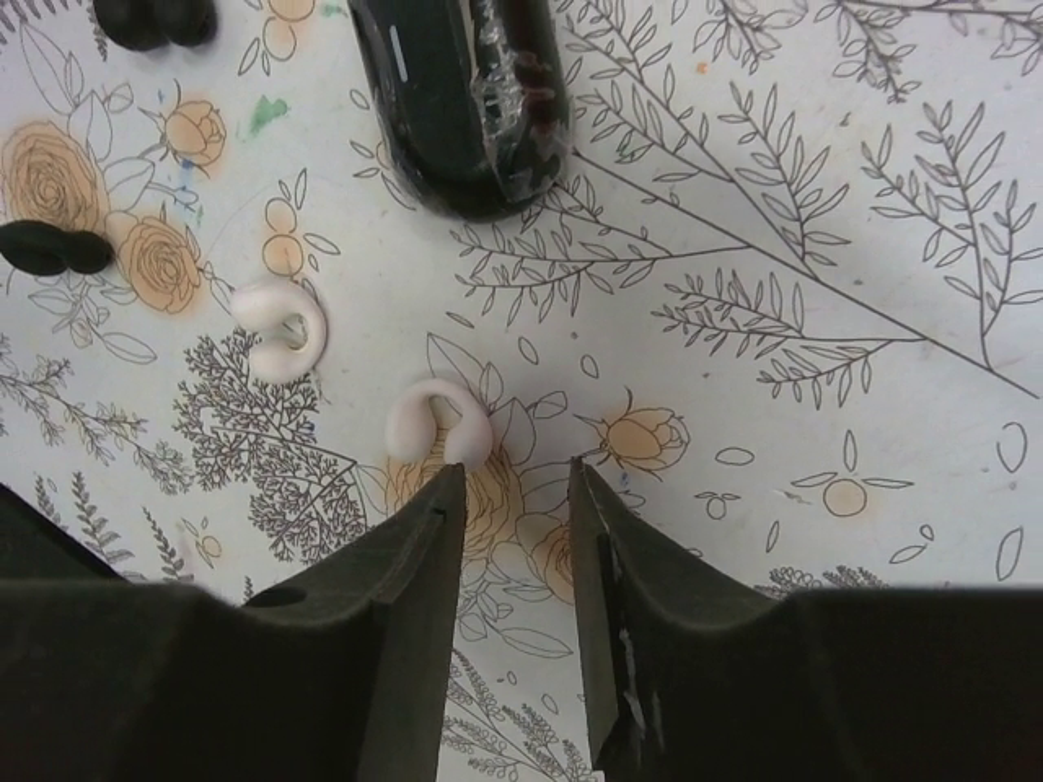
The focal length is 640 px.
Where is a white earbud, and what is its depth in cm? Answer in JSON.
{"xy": [263, 305], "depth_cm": 16.1}
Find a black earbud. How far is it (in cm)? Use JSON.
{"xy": [38, 248], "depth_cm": 17.2}
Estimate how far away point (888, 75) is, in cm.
12.0
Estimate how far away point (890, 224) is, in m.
0.126
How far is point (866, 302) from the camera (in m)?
0.132
